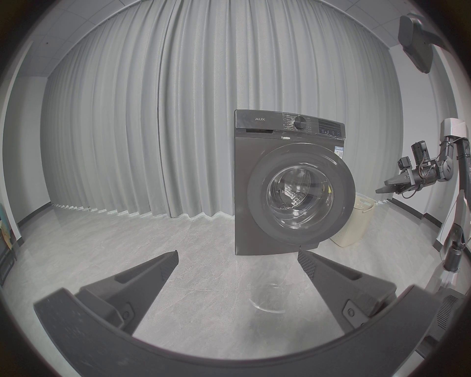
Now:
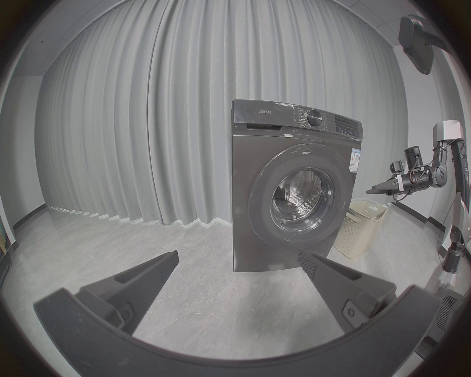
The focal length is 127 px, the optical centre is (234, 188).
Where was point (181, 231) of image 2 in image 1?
[187, 223]
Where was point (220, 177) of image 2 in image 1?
[223, 173]
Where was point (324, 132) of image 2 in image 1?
[309, 133]
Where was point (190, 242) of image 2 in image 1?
[196, 232]
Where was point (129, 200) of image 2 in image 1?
[138, 195]
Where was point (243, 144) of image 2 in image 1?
[243, 145]
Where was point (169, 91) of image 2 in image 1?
[177, 97]
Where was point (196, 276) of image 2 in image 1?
[202, 259]
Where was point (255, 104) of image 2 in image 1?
[252, 113]
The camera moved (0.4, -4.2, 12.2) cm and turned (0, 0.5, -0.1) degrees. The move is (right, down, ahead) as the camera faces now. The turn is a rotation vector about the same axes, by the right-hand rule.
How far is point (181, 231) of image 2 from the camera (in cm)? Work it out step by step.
Same point in image 1: (187, 223)
Lens distortion: small
Corrected for the turn = (187, 223) rotated by (0, -0.5, 0.1) degrees = (186, 223)
Parallax in y = 223 - 231 = -8 px, too small to triangulate
Estimated depth: about 99.5 cm
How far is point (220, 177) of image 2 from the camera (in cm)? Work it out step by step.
Same point in image 1: (223, 173)
Lens distortion: small
Corrected for the turn = (223, 173) rotated by (0, -0.5, 0.1) degrees = (222, 173)
Parallax in y = 173 - 177 = -4 px, too small to triangulate
Estimated depth: about 99.1 cm
